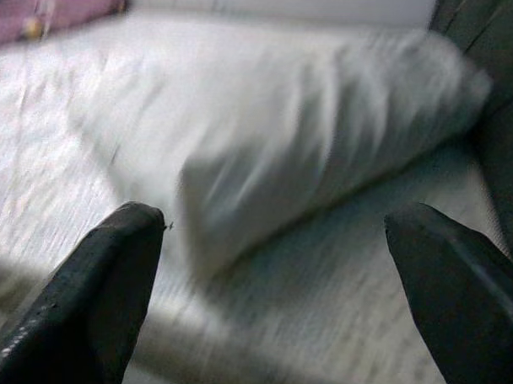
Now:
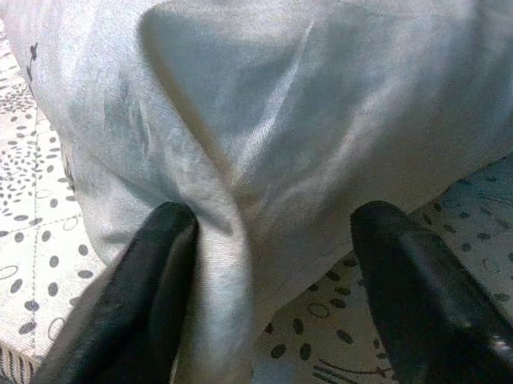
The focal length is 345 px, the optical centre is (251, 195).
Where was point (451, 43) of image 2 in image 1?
[279, 155]
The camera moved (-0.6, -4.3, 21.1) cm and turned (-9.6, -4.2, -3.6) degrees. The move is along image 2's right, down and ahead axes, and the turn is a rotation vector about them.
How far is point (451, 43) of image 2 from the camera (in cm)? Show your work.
In image 1: (279, 155)
Lens distortion: small
With the camera's turn undone = (279, 155) rotated by (9.6, 4.2, 3.6) degrees = (311, 97)
Shift in x = 311 - 451 = -140 px
Pixels from centre = 311 - 251 = 60 px
Depth = (focal length * move right - pixels from centre * move ahead) / shift = (345 * (-0.6) - 60 * 21.1) / (-140) = (-207 - 1266) / (-140) = -1473 / (-140) = 10.5 cm
